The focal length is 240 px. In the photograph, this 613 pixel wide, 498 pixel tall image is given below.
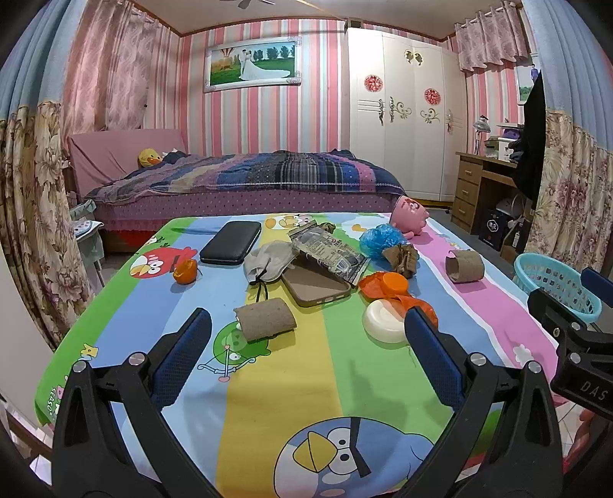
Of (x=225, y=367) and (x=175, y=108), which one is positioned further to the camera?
(x=175, y=108)

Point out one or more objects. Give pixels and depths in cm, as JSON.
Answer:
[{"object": "grey pouch", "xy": [264, 262], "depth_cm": 32.9}, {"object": "orange peel", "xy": [186, 271], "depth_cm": 31.5}, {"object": "black case", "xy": [231, 242], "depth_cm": 41.8}, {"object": "colourful cartoon cloth", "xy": [291, 383], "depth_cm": 18.5}, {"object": "white round dish", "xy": [385, 321], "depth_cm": 23.6}, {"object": "phone case", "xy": [316, 285], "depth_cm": 31.9}]

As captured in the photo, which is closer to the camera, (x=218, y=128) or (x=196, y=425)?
(x=196, y=425)

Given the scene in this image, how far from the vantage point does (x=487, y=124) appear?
159.6 cm

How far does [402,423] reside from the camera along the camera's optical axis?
5.46 inches

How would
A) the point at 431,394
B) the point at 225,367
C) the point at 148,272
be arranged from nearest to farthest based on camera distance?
the point at 431,394, the point at 225,367, the point at 148,272

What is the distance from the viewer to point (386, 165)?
2489 mm

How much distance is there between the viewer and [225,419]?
0.476 feet

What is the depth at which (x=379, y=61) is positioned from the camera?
1992mm

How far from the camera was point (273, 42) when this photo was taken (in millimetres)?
2321

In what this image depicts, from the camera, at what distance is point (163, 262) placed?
1.225 ft

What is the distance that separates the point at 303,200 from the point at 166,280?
0.964m

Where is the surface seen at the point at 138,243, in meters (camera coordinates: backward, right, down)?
(-1.333, -1.152, 0.000)

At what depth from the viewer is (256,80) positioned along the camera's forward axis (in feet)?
8.413

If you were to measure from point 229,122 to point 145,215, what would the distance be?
2.168 metres

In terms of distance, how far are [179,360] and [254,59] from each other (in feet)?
11.555

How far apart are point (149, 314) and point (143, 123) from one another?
2.836 m

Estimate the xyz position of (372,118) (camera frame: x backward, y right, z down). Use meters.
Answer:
(-2.279, 0.724, -1.379)
